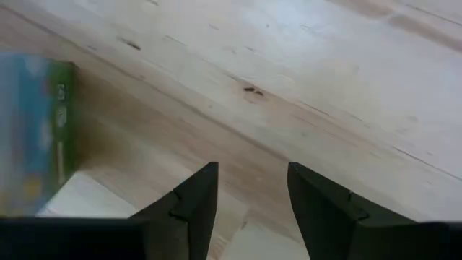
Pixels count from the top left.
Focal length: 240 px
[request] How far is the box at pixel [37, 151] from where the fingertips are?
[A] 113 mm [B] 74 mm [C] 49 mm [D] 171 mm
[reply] [A]
